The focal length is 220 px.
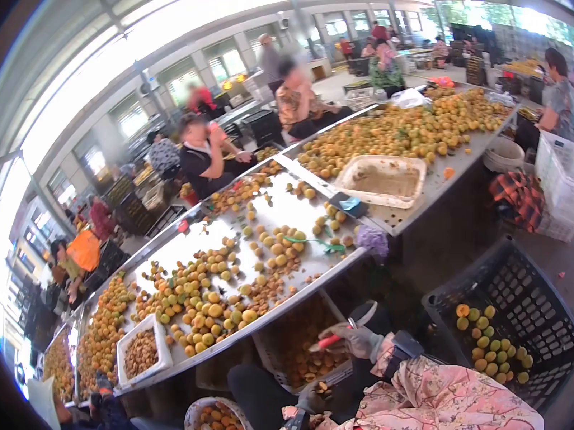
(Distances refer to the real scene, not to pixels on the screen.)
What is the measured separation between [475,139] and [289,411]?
1623mm

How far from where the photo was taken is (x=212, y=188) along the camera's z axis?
68.21 inches

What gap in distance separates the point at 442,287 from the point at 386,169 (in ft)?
2.477

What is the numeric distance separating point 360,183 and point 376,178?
0.298ft

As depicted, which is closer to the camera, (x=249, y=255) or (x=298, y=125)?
(x=249, y=255)

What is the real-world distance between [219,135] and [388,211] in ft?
3.865

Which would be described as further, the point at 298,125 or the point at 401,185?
the point at 298,125

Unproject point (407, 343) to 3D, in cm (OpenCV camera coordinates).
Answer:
(22.7, 25.5, 32.9)

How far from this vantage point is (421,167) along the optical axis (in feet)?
2.834

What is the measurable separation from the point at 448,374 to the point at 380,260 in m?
0.932

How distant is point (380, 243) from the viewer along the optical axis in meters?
0.669

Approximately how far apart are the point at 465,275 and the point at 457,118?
53.78 inches

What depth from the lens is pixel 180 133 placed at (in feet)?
4.559

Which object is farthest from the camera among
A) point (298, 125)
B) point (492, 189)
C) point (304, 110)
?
point (298, 125)

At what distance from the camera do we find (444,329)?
333mm

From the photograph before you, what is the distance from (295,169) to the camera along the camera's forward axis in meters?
1.319

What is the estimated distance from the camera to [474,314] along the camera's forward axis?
17.92 inches

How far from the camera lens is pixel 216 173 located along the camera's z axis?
150.9 centimetres

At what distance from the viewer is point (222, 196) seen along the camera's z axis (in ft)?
4.694

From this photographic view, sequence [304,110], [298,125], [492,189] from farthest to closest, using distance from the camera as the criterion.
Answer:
[298,125]
[304,110]
[492,189]

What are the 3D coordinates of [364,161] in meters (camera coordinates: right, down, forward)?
(0.392, -0.274, 1.052)

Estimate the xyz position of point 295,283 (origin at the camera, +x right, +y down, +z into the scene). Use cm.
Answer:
(2.8, 24.4, 76.1)
